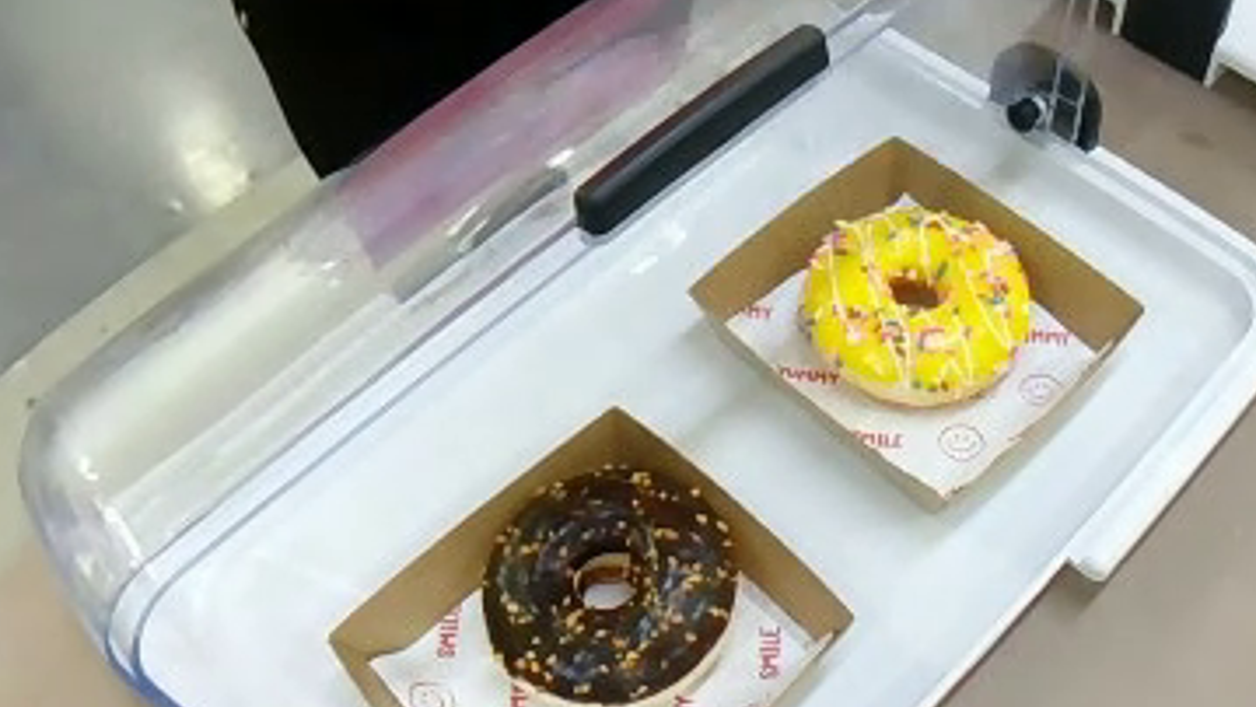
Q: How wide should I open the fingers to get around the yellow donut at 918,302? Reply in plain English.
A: 9.3 centimetres or so.
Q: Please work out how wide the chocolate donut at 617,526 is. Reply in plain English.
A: I'd say 9.2 centimetres.
